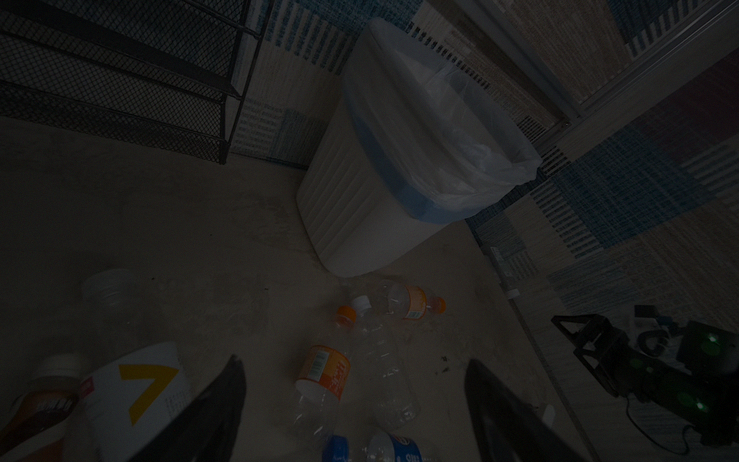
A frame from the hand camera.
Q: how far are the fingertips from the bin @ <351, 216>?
26.7cm
